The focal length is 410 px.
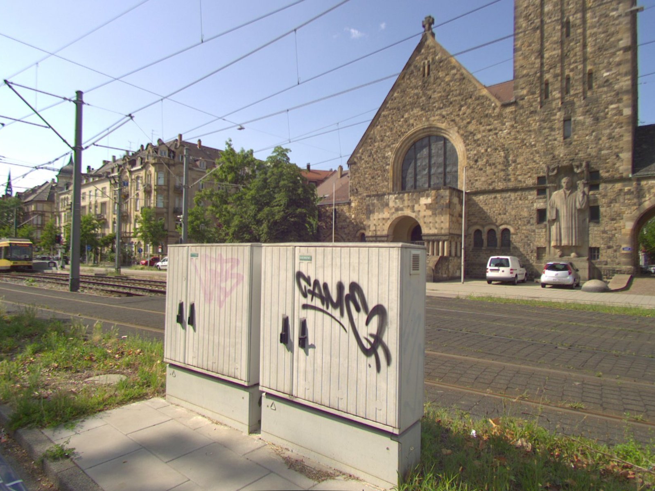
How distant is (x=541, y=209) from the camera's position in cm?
3024

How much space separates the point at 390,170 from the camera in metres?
38.1

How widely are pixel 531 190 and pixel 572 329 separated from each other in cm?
2461

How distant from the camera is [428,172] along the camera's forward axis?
119 ft

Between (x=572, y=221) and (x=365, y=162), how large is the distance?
1822 centimetres

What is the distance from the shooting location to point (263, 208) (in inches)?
1559

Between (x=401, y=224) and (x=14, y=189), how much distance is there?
95.3 feet

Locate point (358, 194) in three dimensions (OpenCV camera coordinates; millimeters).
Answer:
(2965, -4870, 40166)

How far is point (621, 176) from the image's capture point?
27.3 meters

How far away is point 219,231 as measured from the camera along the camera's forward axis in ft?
168

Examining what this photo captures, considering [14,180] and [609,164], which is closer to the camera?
[14,180]

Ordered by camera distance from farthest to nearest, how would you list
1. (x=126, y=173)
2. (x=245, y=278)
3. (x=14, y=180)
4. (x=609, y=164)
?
1. (x=126, y=173)
2. (x=609, y=164)
3. (x=14, y=180)
4. (x=245, y=278)

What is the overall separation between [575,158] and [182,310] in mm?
28848

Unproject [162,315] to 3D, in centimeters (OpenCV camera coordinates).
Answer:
(-386, 159, 937)

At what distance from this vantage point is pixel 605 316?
10819 mm

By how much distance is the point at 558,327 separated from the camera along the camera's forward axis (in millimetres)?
8854

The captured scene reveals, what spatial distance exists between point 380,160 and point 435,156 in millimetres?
5244

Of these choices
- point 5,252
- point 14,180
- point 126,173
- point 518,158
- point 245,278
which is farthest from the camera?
point 126,173

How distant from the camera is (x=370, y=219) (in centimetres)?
3490

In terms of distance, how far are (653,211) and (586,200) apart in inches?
249

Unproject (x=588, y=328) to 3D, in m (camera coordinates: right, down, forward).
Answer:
(5.44, 1.68, 8.87)

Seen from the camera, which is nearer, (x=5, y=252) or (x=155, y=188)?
(x=5, y=252)

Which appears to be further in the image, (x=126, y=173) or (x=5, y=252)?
(x=126, y=173)
